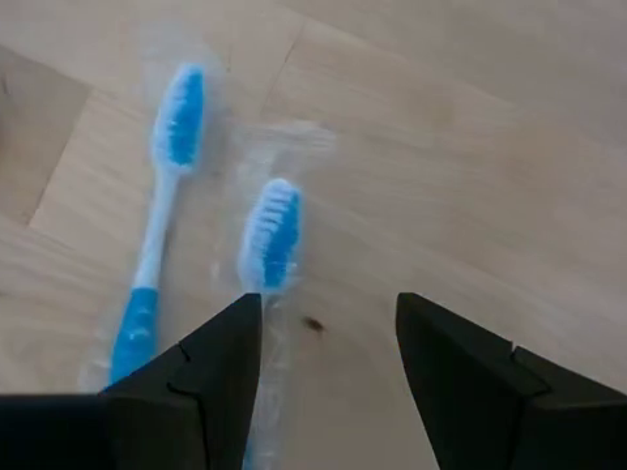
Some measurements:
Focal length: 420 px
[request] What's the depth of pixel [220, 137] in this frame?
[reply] I'd say 12.4 cm.
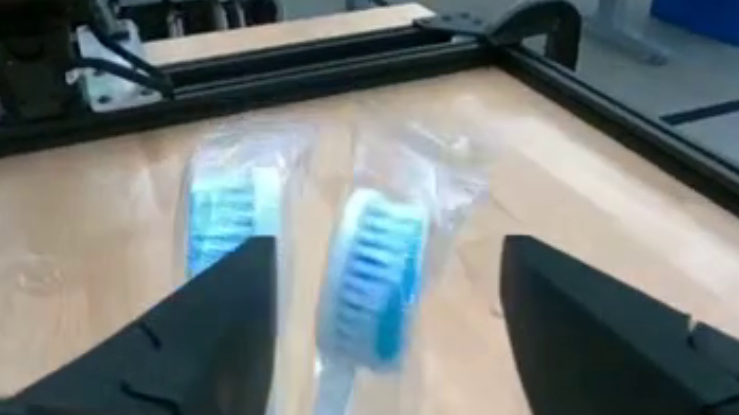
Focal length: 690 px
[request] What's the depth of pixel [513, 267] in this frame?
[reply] I'd say 10.3 cm.
